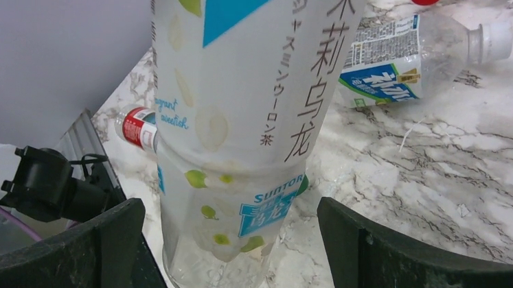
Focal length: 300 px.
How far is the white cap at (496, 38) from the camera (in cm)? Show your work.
Real size ≈ 2.8 cm
Edge pixels: (496, 23), (496, 60)
Size in the image = 60 - 23 = 37 px
Distance = focal length × real size / size in the image = 300 × 2.8 / 37 = 22.7 cm
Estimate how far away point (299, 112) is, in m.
0.084
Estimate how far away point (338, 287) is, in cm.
12.2
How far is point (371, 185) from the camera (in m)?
0.282
